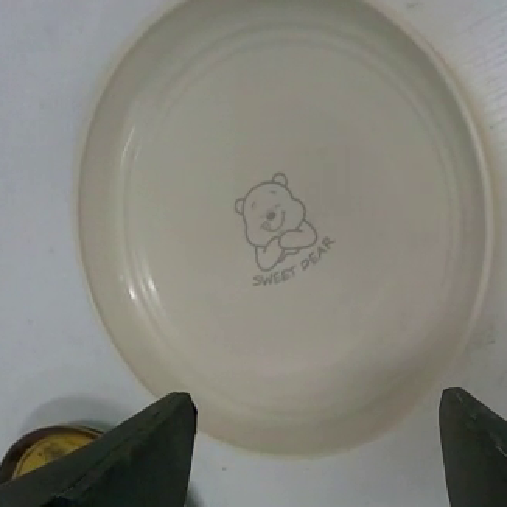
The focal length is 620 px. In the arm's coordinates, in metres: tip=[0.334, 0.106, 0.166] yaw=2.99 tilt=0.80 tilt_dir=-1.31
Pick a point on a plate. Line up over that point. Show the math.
Plate: pixel (288, 198)
Spot straight below the gripper: (438, 323)
Error right in the picture ≈ -0.070 m
Error up in the picture ≈ 0.054 m
Picture right, in the arm's axes = (cos(yaw), sin(yaw)) = (cos(2.99), sin(2.99)) = (-0.989, 0.151)
Picture up, in the arm's axes = (-sin(yaw), cos(yaw)) = (-0.151, -0.989)
Move = error right * picture right + error up * picture up = -0.070 * (-0.989, 0.151) + 0.054 * (-0.151, -0.989) = (0.061, -0.064) m
New position = tip + move = (0.334, 0.106) + (0.061, -0.064) = (0.395, 0.042) m
Distance to move = sqrt(0.061^2 + (-0.064)^2) = 0.088 m
Already lined up (within 0.02 m)? 0.088 >= 0.02, so no
